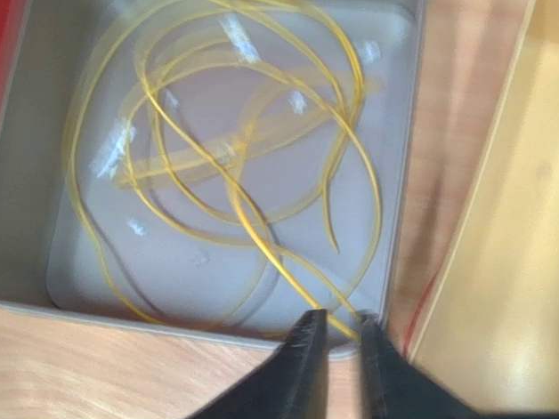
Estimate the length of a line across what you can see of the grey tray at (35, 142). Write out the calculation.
Physical size ~ 19.1 cm
Edge pixels: (3, 100), (406, 155)
Apparent size = sqrt((406 - 3)**2 + (155 - 100)**2) = 407 px
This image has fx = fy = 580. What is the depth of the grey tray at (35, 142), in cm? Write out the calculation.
Depth = focal length * physical size / apparent size = 580 * 19.1 / 407 = 27.2 cm
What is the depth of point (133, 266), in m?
0.30
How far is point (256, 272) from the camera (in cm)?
29.3
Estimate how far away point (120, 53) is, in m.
0.31
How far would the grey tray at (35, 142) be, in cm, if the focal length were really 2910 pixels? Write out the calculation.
Depth = focal length * physical size / apparent size = 2910 * 19.1 / 407 = 136.6 cm
